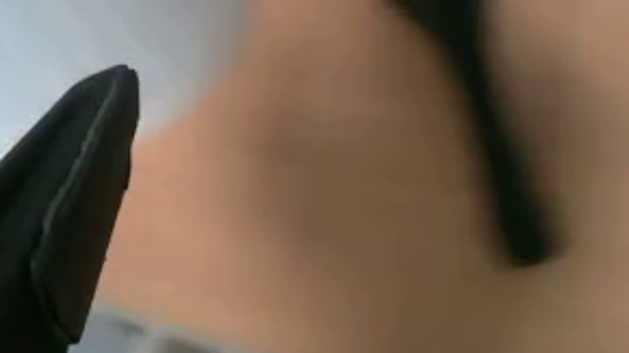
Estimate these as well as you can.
point (426, 224) depth estimate - 25 centimeters
point (456, 273) z-depth - 24 centimeters
point (159, 89) camera distance - 26 centimeters
distance from camera to point (298, 217) - 25 centimeters
